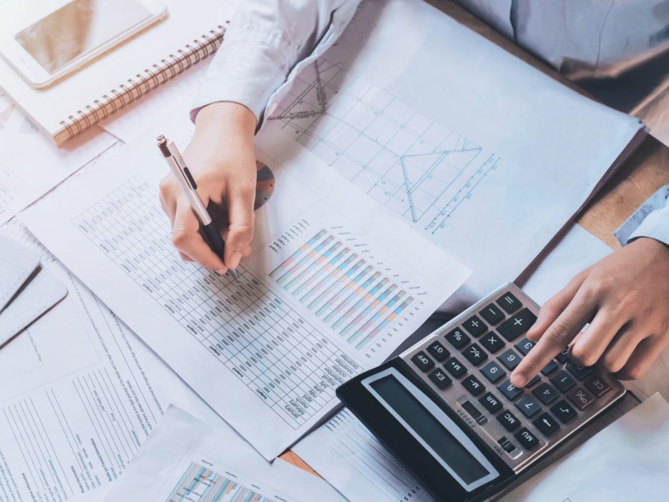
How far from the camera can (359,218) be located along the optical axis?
59 cm

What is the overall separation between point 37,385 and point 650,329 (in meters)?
0.49

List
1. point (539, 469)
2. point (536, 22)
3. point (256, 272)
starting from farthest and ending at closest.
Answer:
point (536, 22)
point (256, 272)
point (539, 469)

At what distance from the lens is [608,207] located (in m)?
0.59

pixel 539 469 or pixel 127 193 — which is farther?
pixel 127 193

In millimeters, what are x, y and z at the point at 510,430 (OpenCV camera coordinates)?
(128, 131, 472)

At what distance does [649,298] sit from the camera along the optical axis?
50cm

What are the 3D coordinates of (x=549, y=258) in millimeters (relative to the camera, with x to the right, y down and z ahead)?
(191, 7, 574)

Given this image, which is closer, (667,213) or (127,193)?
(667,213)

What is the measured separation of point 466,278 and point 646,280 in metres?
0.14

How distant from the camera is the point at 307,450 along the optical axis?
500mm

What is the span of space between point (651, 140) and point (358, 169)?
29cm

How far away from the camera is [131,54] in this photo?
72 cm

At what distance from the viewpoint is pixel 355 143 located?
0.65 meters

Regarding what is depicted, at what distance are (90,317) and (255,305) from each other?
0.48ft

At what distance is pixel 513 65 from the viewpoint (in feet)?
2.22

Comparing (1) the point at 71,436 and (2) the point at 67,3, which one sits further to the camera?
(2) the point at 67,3

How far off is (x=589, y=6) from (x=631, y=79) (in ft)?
0.31

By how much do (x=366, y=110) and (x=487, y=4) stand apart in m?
0.20

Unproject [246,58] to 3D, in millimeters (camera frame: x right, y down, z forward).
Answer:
(-91, -198, 669)

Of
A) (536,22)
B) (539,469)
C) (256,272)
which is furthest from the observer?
(536,22)

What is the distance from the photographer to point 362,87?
2.25 ft

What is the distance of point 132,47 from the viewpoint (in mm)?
728
